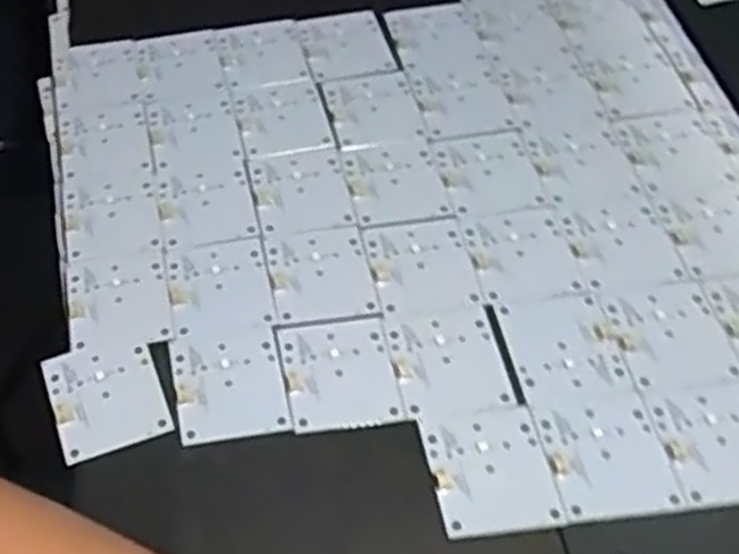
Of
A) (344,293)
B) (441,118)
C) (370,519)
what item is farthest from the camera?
(441,118)

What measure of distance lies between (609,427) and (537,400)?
2.7 centimetres

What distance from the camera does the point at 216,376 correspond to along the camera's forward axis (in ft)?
1.187

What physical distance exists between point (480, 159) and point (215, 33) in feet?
0.514

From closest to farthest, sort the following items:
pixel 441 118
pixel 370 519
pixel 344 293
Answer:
1. pixel 370 519
2. pixel 344 293
3. pixel 441 118

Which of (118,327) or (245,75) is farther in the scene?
(245,75)

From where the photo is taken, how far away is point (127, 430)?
34.3 cm

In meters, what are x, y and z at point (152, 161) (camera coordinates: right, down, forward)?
(-0.105, -0.056, 0.418)

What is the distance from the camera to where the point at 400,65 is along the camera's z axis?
0.470 metres

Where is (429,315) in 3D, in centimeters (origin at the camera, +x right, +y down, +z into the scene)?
(2.3, 1.6, 38.7)

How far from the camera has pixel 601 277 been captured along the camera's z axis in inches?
16.02

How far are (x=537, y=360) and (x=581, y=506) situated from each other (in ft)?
0.199

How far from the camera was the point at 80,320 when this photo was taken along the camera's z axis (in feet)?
1.211

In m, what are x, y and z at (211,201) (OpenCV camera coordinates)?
(-0.074, -0.035, 0.410)

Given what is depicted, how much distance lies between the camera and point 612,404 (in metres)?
0.374

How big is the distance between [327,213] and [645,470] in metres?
0.164

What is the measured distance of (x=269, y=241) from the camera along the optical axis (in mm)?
401

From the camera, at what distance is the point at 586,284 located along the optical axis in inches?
15.92

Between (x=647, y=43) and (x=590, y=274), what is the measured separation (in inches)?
5.99

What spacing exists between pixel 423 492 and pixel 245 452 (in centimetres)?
6.8

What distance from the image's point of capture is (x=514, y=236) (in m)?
0.416

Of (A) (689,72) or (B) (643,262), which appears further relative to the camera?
(A) (689,72)

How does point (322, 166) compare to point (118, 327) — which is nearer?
point (118, 327)
